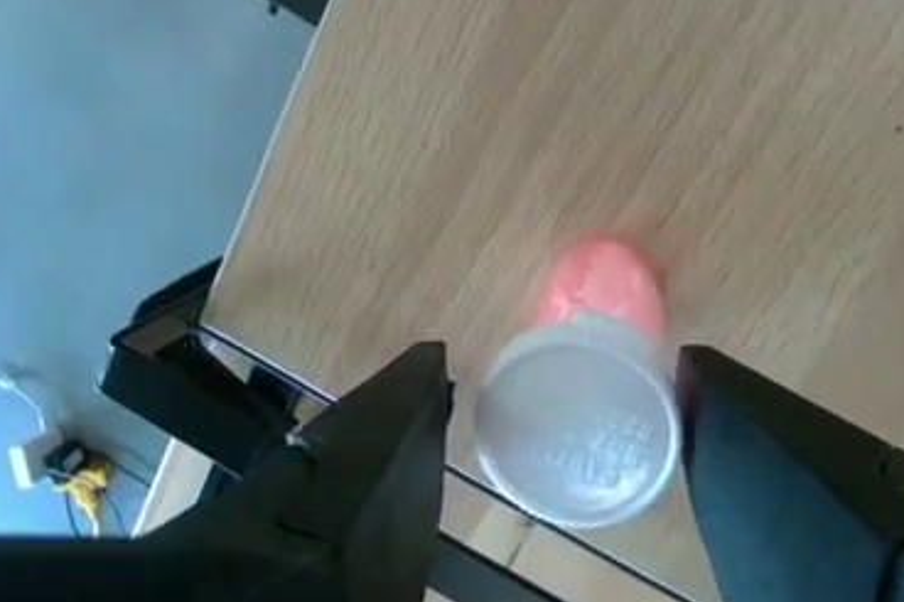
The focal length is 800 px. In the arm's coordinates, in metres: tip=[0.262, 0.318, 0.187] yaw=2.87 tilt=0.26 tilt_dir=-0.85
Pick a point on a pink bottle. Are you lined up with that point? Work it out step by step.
Pink bottle: pixel (578, 387)
Spot straight below the gripper: (577, 383)
Offset right in the image ≈ 0.000 m
Offset up in the image ≈ 0.002 m
Image right, in the arm's axes = (cos(yaw), sin(yaw)) = (cos(2.87), sin(2.87)) = (-0.963, 0.268)
Image up, in the arm's axes = (-sin(yaw), cos(yaw)) = (-0.268, -0.963)
Move = offset right × image right + offset up × image up = 0.000 × (-0.963, 0.268) + 0.002 × (-0.268, -0.963) = (-0.001, -0.002) m
New position = tip + move = (0.262, 0.318) + (-0.001, -0.002) = (0.261, 0.316) m
Distance to move = √((-0.001)² + (-0.002)²) = 0.002 m
Lined up (within 0.02 m)? 0.002 < 0.02, so yes
